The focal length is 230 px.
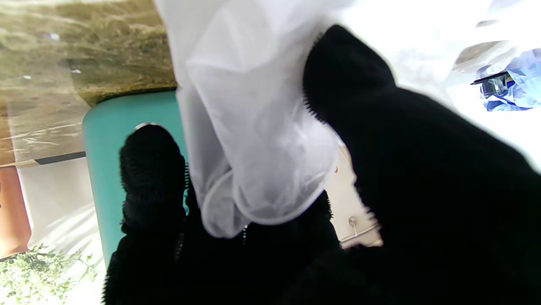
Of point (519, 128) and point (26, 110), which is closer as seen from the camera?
point (26, 110)

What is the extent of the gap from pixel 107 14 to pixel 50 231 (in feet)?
1.675

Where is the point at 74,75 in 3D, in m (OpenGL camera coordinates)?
(-0.107, 0.043, -0.130)

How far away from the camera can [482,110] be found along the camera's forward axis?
106.5 cm

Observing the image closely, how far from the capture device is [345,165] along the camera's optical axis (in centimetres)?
71.8

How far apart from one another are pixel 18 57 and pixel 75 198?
0.444 meters

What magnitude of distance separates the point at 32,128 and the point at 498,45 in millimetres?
493

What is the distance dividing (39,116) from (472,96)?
4.831 feet

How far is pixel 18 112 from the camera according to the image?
164 mm

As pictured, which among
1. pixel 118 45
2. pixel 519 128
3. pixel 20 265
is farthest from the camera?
pixel 519 128

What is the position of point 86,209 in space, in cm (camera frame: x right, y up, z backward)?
(-34.6, -11.3, -44.9)

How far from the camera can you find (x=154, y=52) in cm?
12.5

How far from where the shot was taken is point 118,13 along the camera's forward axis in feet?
0.295

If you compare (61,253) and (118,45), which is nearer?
(118,45)

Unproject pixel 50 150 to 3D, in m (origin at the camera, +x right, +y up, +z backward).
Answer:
(-0.312, 0.001, -0.336)

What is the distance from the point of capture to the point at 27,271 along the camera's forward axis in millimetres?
402

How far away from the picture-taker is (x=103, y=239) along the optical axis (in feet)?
0.548

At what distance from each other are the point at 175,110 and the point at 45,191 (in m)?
0.432

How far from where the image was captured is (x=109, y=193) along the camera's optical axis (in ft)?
0.532

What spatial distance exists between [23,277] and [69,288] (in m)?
0.075

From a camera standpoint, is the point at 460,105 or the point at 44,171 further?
the point at 460,105

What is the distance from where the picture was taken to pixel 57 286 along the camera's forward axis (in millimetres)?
424

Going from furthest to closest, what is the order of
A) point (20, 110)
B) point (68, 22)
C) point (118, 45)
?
point (20, 110), point (118, 45), point (68, 22)
